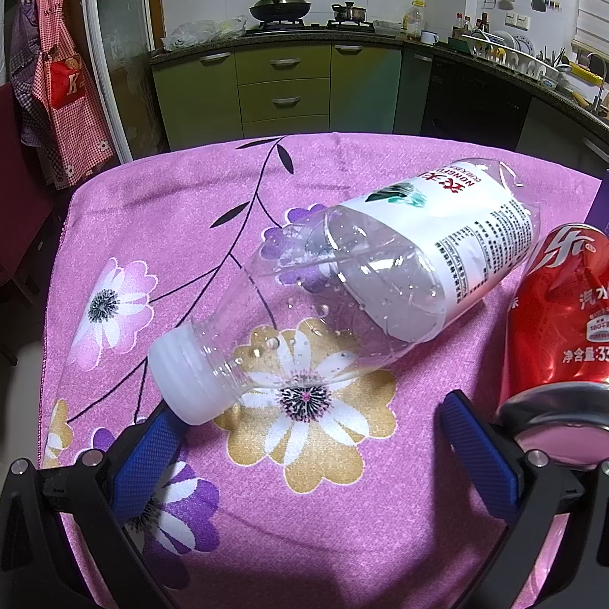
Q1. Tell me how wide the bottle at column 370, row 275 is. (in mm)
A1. Approximately 54 mm

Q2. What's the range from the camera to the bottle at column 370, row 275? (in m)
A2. Approximately 0.083 m

